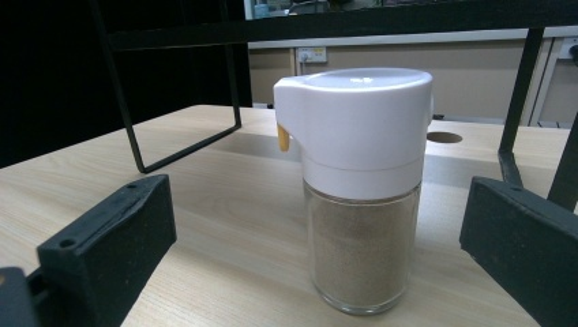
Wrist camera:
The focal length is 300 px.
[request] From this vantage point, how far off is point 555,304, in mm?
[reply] Depth: 65 millimeters.
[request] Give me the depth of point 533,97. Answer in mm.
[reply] Roughly 1314 millimeters from the viewpoint.
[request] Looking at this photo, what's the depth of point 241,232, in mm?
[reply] Point 241,232 sits about 247 millimeters away.
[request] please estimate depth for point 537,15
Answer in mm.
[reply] 145 millimeters, roughly.
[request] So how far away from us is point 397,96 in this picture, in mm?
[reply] The depth is 110 millimeters.
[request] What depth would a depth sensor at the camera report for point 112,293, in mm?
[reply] I'd estimate 61 millimeters.
